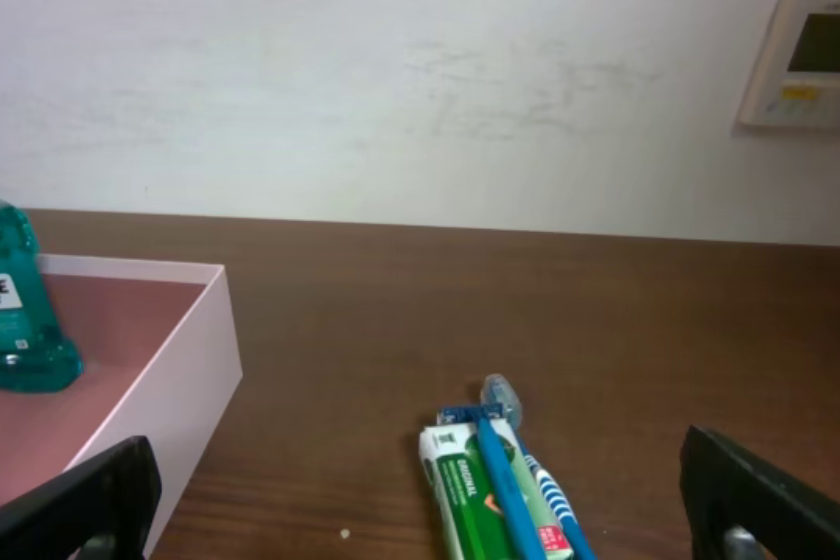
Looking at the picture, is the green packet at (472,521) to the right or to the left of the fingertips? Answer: right
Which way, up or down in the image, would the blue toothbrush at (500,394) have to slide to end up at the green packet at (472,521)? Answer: down
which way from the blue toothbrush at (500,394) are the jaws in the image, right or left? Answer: left
